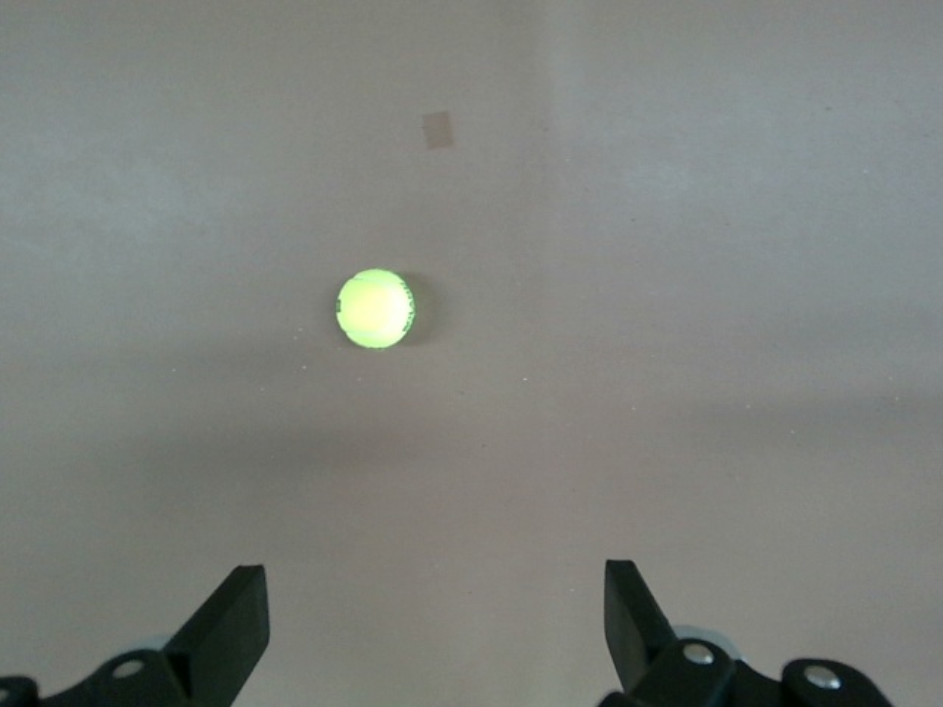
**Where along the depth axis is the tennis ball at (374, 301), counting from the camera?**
Around 49.0 centimeters.

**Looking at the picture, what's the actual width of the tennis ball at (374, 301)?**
Around 6.6 centimeters.

